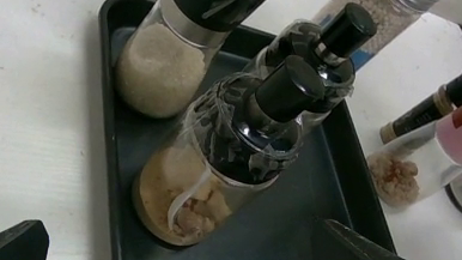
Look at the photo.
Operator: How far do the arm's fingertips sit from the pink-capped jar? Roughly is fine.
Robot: 33 cm away.
